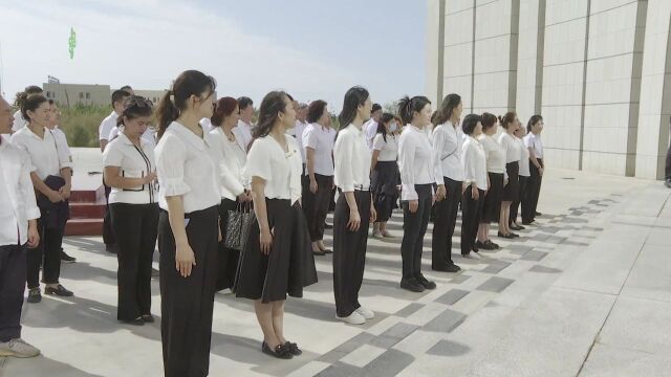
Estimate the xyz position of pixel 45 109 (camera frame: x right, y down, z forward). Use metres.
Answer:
(-2.54, -0.69, 4.76)

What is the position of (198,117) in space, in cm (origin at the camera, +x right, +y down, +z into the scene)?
(-72, -37, 285)

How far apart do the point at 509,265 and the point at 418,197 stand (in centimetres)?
182

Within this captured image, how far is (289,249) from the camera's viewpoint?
376cm

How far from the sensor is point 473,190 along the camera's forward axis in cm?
656

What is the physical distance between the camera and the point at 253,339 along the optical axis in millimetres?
4062

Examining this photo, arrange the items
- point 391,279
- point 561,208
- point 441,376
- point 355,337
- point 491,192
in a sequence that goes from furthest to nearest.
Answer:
point 561,208, point 491,192, point 391,279, point 355,337, point 441,376

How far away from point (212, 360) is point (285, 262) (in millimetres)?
822

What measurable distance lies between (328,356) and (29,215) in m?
2.27

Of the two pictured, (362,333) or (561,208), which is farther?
(561,208)

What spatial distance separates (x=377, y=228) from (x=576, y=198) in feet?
20.6

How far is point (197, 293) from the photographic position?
2908 millimetres

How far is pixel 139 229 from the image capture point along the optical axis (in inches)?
173

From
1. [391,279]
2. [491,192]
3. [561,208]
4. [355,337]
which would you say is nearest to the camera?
[355,337]

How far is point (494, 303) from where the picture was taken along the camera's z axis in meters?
4.75

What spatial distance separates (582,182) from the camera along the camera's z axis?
15.5 m

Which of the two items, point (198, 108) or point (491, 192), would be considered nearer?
point (198, 108)

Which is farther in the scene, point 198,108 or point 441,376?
point 441,376

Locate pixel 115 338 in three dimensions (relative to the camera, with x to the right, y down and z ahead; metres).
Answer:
(-1.64, 1.13, 4.07)

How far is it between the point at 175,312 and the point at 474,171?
15.1 feet

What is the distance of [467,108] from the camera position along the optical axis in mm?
24125

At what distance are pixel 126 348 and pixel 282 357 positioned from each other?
3.79 feet

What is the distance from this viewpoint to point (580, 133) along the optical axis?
733 inches
